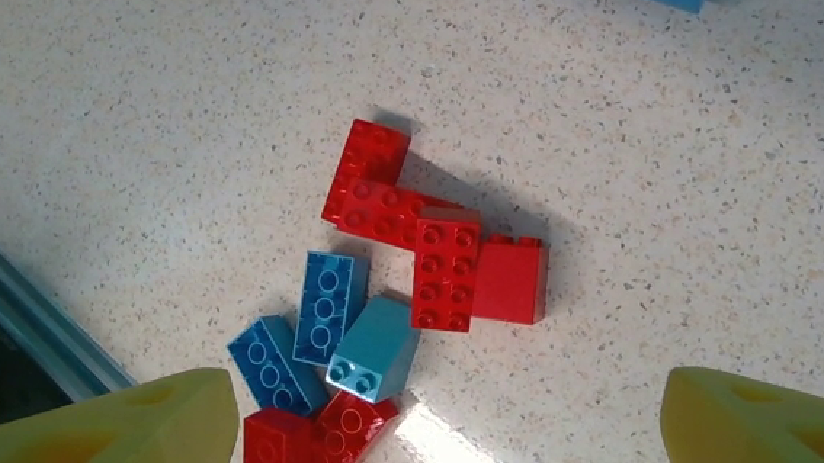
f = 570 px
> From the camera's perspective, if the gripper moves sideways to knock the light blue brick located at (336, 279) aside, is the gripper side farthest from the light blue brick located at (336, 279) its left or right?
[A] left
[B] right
[B] right
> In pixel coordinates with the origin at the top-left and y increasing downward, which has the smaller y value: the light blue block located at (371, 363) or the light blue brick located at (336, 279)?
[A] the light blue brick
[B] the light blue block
[A] the light blue brick
